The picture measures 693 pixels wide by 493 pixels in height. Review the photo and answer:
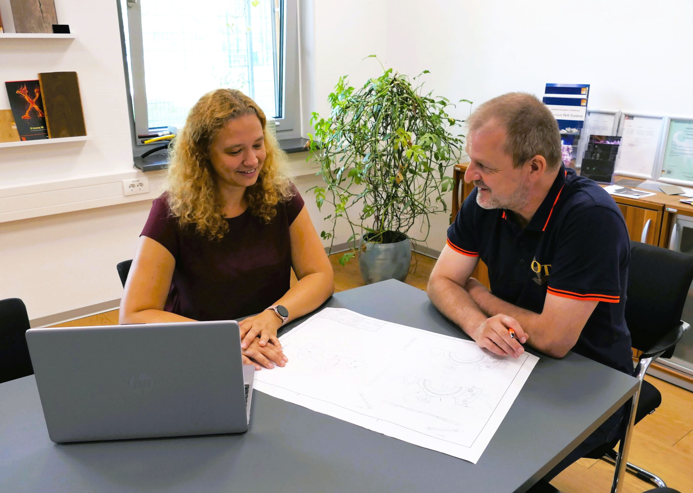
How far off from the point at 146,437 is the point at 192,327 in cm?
26

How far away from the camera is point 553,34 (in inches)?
115

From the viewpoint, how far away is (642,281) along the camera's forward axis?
1611 mm

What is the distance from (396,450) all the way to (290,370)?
1.10ft

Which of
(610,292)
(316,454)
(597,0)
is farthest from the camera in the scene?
(597,0)

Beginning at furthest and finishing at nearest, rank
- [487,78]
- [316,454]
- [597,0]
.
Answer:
[487,78] > [597,0] > [316,454]

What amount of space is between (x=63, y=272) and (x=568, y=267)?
266 cm

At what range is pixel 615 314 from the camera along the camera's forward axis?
136 cm

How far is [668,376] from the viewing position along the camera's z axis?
2.45 m

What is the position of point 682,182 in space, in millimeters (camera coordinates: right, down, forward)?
(1592, -303, 2578)

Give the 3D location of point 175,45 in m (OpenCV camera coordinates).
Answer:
(-1.02, -1.19, 3.23)

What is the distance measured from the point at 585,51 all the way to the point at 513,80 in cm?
45

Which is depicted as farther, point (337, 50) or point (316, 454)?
point (337, 50)

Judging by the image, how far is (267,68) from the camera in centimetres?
368

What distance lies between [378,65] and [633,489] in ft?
10.0

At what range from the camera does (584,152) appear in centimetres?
275

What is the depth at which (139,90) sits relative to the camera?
3.18m

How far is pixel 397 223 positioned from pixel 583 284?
2.20 metres

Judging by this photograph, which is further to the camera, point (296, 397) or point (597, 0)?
point (597, 0)

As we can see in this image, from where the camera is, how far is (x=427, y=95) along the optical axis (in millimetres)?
3369

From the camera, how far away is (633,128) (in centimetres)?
270

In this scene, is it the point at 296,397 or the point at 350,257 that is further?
the point at 350,257

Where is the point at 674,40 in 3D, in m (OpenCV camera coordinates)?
(1.49, -0.94, 2.48)
